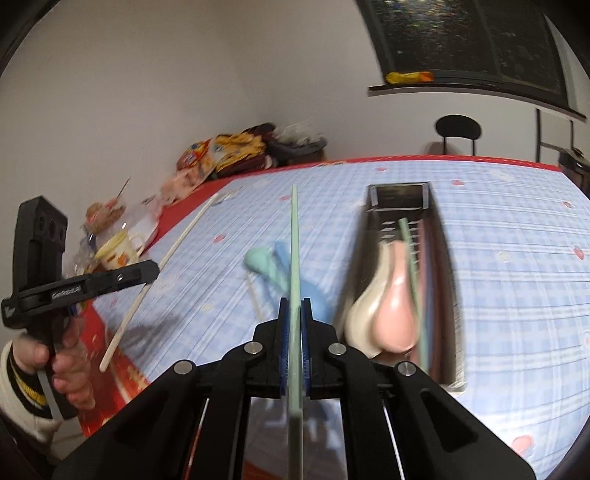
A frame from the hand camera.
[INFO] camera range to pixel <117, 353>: 233 mm
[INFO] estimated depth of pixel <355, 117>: 1098 mm
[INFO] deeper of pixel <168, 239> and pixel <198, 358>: pixel <168, 239>
